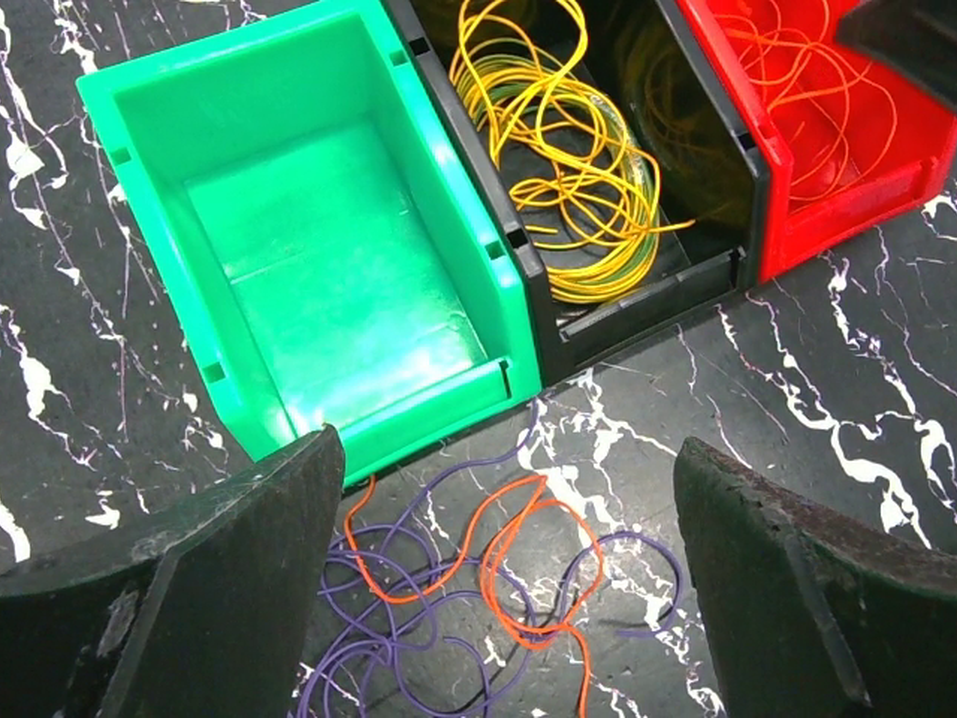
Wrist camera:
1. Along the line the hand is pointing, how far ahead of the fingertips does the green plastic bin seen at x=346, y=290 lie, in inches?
approximately 5.8 inches
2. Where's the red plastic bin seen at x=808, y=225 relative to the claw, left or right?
right
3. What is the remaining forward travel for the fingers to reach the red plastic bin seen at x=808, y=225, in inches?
approximately 6.6 inches
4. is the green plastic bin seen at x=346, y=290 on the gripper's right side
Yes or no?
no
